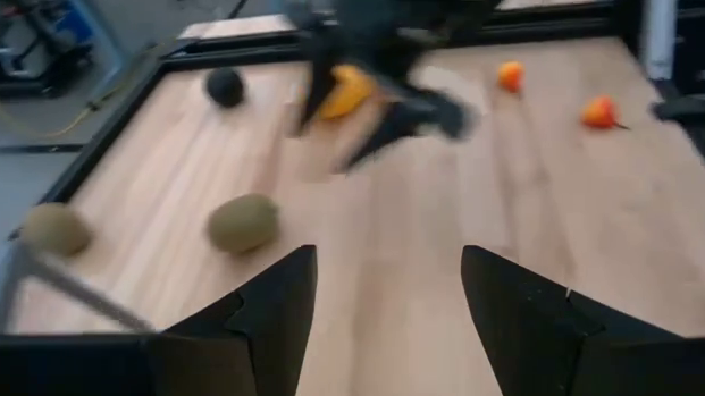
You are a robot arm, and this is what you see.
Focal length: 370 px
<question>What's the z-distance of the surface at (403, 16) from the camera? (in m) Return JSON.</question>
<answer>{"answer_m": 0.224}</answer>
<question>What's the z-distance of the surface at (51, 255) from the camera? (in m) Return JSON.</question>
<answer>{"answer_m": 0.406}</answer>
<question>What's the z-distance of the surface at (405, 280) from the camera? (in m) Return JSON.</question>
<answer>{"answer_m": 0.328}</answer>
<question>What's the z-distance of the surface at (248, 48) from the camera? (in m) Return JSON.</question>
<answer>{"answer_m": 0.645}</answer>
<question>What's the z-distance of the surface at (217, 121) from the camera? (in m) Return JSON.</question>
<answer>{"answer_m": 0.534}</answer>
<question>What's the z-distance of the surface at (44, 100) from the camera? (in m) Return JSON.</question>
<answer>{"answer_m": 2.523}</answer>
